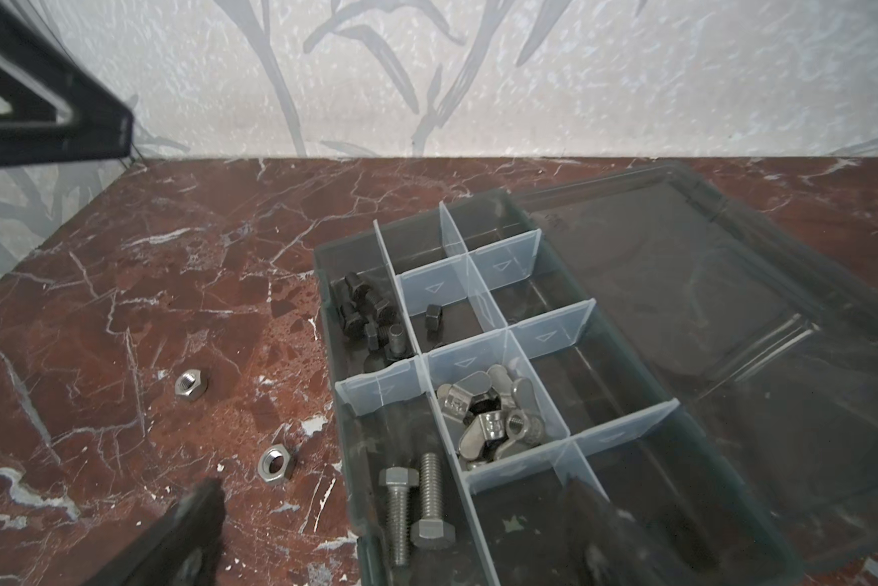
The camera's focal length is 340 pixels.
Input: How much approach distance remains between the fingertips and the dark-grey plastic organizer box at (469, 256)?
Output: That'd be 19.8 cm.
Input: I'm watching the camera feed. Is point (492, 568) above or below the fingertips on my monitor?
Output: In the frame, point (492, 568) is below the fingertips.
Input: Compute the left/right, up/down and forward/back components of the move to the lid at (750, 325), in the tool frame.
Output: You'd move 28.4 cm right, 4.6 cm down and 16.2 cm forward.
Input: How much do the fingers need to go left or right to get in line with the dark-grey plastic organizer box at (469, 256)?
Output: Close to 6.9 cm right.
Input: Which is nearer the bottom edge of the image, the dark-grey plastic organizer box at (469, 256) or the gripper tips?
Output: The gripper tips are closer to the bottom edge than the dark-grey plastic organizer box at (469, 256).
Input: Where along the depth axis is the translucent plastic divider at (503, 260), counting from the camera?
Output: Around 29.4 cm.
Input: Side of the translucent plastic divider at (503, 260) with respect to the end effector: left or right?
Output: Confirmed: right.
